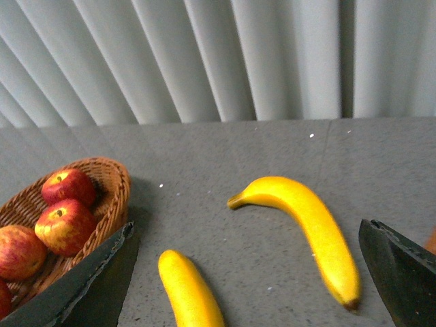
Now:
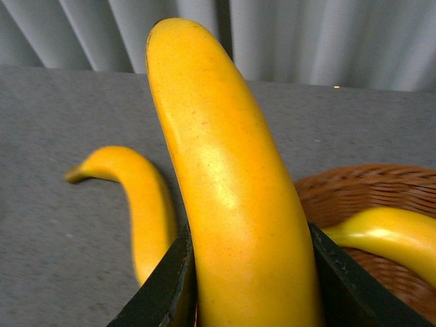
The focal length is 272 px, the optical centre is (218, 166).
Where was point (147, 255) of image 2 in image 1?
[332, 262]
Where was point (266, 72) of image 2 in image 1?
[385, 109]
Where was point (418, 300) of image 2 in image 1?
out of view
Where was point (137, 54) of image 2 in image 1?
[262, 104]
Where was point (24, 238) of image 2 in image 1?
[204, 252]
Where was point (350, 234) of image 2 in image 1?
out of view
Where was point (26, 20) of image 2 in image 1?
[175, 88]
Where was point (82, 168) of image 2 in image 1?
[243, 196]
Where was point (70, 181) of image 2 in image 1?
[232, 207]
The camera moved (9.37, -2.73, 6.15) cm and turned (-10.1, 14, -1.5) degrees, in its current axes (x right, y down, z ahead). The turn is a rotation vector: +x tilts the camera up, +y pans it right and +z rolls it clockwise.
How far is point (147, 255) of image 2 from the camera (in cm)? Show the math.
Same point in image 1: (332, 262)
Lens distortion: small
With the camera's turn undone = (332, 262) rotated by (10.1, -14, 1.5) degrees = (255, 208)
Disparity in x = 255 - 147 = 108 px
Pixels from centre = 255 - 218 = 37 px
Depth = (focal length * move right - pixels from centre * move ahead) / disparity = (272 * 9.37 - 37 * 6.15) / 108 = (2548.64 - 227.55) / 108 = 2321.09 / 108 = 21.5 cm
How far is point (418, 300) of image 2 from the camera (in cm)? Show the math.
Same point in image 1: out of view, so can't triangulate
Depth by eye ~ 19.3 cm
